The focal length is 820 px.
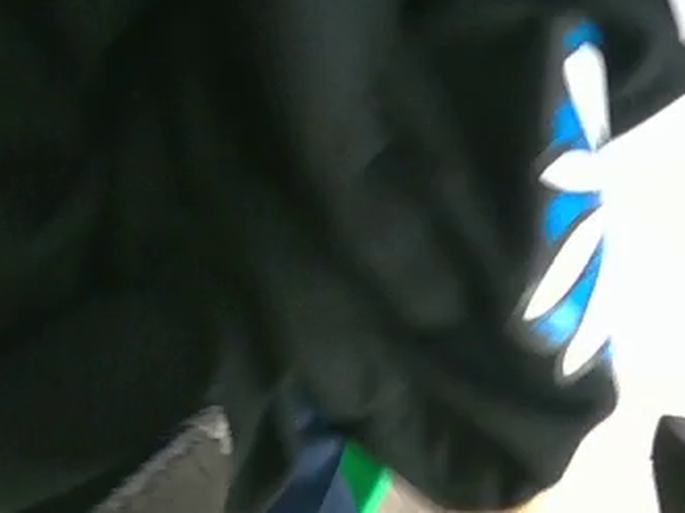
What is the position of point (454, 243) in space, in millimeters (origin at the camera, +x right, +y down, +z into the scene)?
(24, -3, 171)

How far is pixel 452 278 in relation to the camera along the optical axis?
0.575 ft

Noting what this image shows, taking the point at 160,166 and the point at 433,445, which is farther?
the point at 433,445

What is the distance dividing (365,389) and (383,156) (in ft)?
0.171

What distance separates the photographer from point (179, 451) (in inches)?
5.00

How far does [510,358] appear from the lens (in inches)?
7.28

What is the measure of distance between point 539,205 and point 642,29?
0.194 feet

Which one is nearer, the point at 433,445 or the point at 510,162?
the point at 510,162

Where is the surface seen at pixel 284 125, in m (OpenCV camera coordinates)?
(-0.010, -0.023, 0.149)

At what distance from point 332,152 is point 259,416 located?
2.15 inches

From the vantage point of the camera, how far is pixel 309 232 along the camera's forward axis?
0.160 m

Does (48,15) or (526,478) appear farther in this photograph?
(526,478)

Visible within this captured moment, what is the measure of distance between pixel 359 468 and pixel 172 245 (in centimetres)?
20.2

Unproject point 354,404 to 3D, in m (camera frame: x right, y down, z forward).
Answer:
(0.003, 0.033, 0.181)

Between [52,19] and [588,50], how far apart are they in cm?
11.1

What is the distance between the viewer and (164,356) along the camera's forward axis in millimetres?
160

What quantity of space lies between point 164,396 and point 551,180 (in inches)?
3.57

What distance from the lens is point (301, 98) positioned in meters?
0.147

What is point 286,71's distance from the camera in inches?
5.72

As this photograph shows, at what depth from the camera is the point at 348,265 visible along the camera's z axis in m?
0.163

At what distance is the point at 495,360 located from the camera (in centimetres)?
18.6
